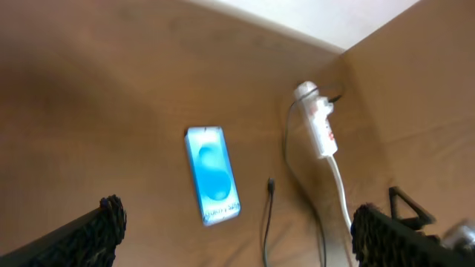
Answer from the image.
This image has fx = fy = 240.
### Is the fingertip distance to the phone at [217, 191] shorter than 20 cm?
No.

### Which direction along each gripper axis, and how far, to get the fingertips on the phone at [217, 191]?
3.7 cm left; 19.2 cm down; 24.9 cm forward.

